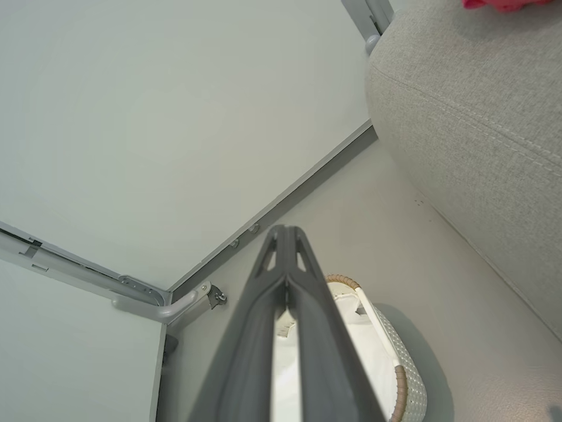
point (143, 335) z distance from camera:
32.4 in.
depth of point (213, 259):
41.8 in.
point (420, 80) depth (from camera):
11.8 in.
point (390, 189) depth from viewpoint:
26.9 in.
measured depth of point (113, 153):
27.5 in.
camera range to point (240, 169):
30.6 in.
distance from camera to point (88, 224):
31.7 in.
point (420, 80)–point (213, 259) distance:
35.9 in.
